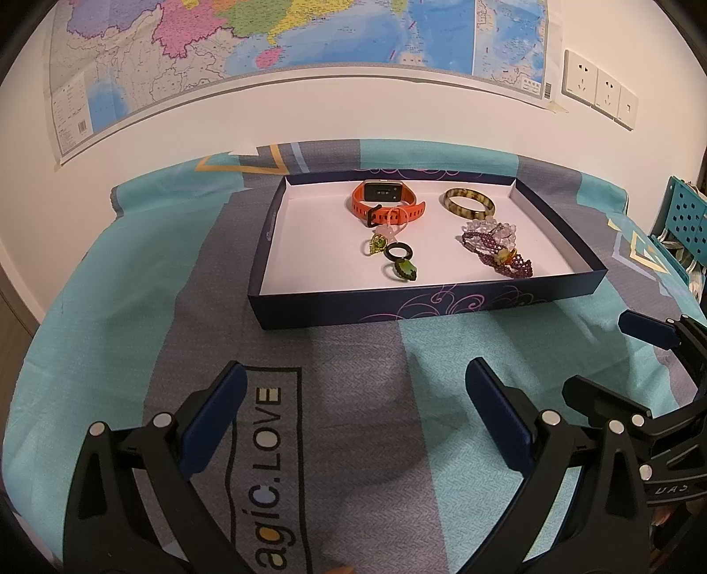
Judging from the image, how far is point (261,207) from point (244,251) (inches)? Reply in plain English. It comes to 3.0 in.
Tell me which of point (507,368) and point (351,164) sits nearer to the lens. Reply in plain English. point (507,368)
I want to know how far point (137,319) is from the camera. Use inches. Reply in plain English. 6.7 in.
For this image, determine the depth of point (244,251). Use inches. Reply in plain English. About 9.0 in from the camera.
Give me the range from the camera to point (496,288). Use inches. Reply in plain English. It's roughly 6.4 in from the lens.
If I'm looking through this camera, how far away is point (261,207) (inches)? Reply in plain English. About 11.1 in from the camera.
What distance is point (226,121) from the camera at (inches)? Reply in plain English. About 11.9 in from the camera.
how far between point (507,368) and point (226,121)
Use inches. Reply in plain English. Around 16.8 in.
